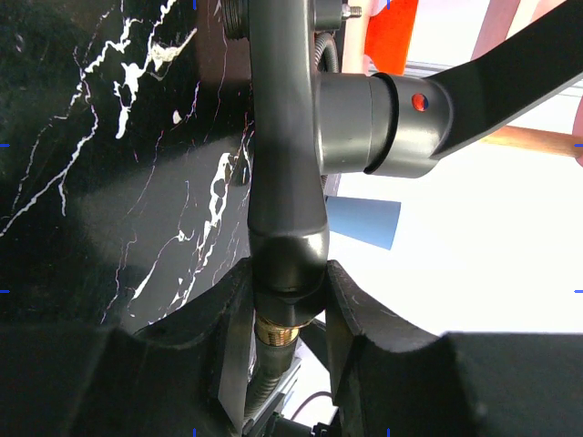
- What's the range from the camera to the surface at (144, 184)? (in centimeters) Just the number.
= 14.0
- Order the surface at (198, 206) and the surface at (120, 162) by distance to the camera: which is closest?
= surface at (120, 162)
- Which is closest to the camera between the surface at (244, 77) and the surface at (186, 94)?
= surface at (186, 94)
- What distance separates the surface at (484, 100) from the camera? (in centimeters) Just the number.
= 20.8
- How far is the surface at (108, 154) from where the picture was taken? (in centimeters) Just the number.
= 11.9
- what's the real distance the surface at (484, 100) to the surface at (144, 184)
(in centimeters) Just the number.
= 19.3
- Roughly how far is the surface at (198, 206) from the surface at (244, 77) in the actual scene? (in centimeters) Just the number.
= 8.2
